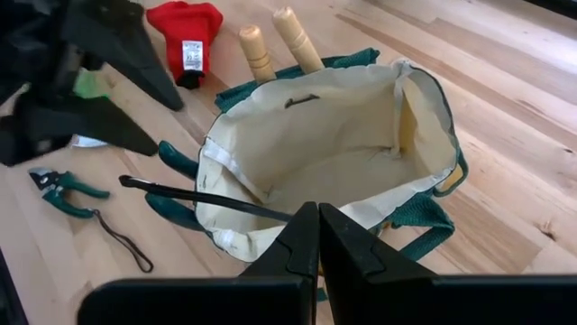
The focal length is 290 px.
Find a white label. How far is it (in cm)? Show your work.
Location: (191, 45)
Endpoints: (192, 41), (192, 69)
Size in pixels = 69 - 41 = 28 px
Real size ≈ 3.9 cm
Depth = focal length * real size / size in pixels = 290 * 3.9 / 28 = 40.4 cm
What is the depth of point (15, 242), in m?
0.427
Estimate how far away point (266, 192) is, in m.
0.340
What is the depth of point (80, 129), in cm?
20.6
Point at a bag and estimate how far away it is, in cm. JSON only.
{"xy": [339, 162], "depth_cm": 34.4}
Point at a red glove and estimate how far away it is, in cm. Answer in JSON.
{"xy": [189, 23], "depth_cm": 41.5}
